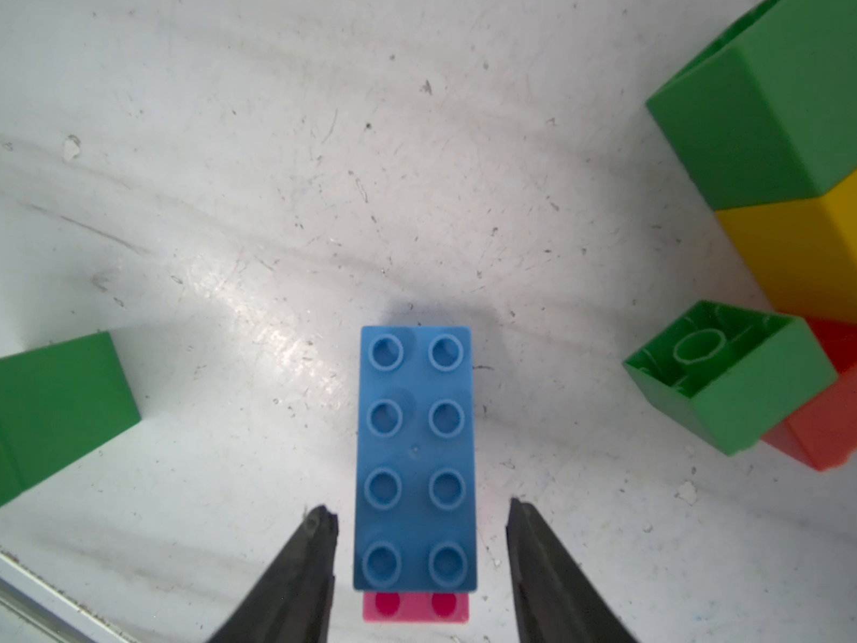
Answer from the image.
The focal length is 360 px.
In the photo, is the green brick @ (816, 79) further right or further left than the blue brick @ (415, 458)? right
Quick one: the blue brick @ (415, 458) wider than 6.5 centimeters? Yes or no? no
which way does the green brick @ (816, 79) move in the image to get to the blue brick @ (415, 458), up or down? down
